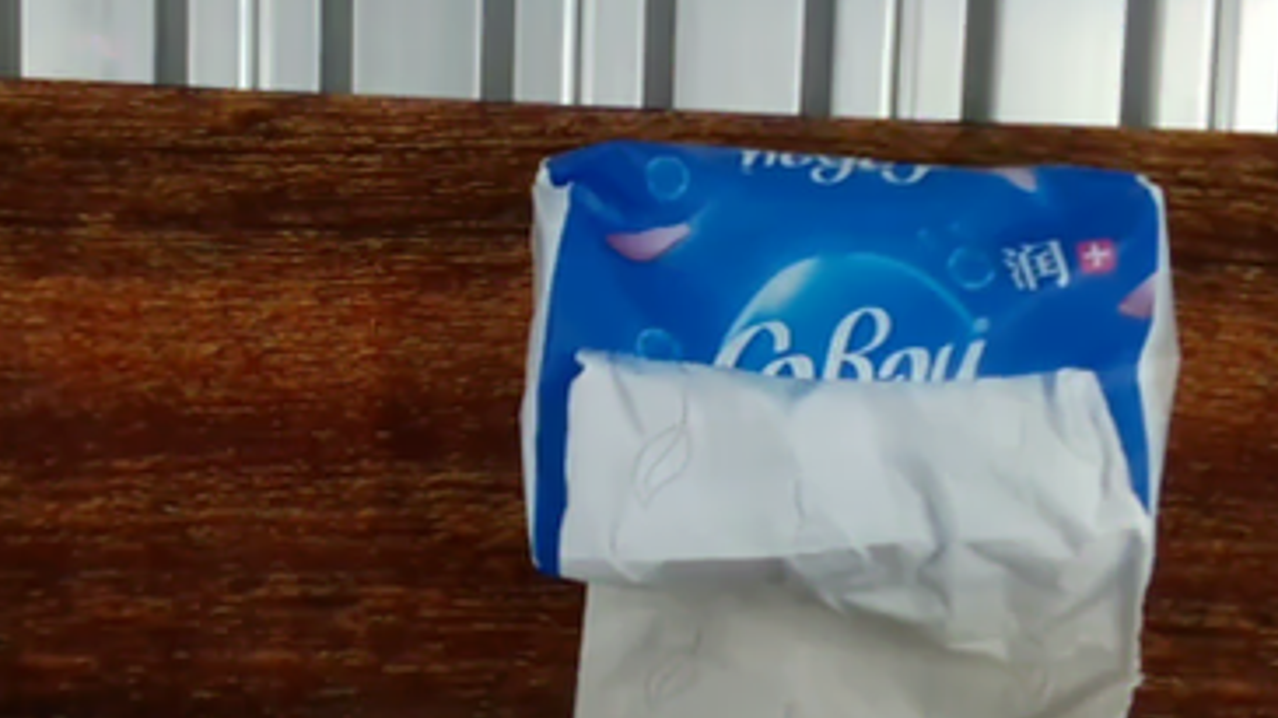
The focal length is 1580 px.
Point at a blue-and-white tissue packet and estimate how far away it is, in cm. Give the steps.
Pixel: (852, 394)
Edge pixels: (521, 438), (1157, 474)
Apparent span = sqrt((1157 - 521)^2 + (474 - 438)^2) = 637 px
Physical span ≈ 14.3 cm
Depth = focal length * physical span / apparent span = 1580 * 14.3 / 637 = 35.5 cm
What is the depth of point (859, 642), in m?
0.398
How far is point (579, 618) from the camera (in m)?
0.406
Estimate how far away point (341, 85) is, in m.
0.395
